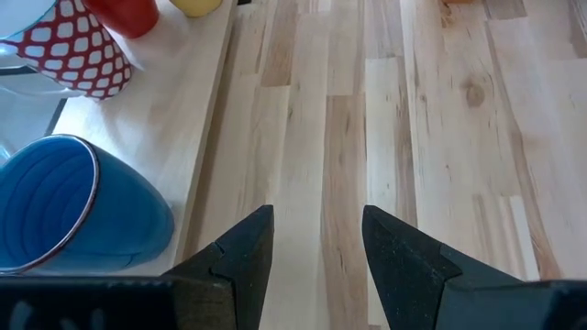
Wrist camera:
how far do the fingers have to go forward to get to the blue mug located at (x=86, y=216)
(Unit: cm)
Roughly 4.8 cm ahead of the tips.
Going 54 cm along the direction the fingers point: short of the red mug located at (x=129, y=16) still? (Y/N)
N.
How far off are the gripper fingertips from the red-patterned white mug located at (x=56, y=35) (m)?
The red-patterned white mug located at (x=56, y=35) is 0.305 m away.
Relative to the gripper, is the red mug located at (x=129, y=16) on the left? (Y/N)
Y.
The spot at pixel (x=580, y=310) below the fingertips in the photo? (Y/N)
Y.
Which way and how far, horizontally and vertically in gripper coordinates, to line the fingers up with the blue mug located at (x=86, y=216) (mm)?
The in-plane displacement from the gripper axis to the blue mug located at (x=86, y=216) amounts to 126 mm to the left and 26 mm down.
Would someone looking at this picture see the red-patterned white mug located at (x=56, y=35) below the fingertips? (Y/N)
N.
